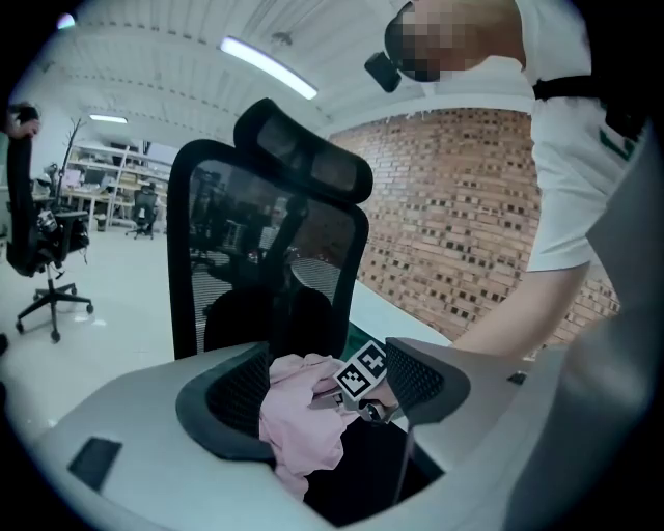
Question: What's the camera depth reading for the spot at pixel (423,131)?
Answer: 1071 mm

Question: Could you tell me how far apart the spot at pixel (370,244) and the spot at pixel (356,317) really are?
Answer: 671 mm

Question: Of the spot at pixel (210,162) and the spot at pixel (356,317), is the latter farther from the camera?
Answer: Yes

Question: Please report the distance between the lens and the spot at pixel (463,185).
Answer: 880 mm

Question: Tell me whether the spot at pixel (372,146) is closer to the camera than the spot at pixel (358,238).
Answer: No

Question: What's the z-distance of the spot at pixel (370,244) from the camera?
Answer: 1401 mm

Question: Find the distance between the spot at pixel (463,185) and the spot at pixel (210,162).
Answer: 1452 mm

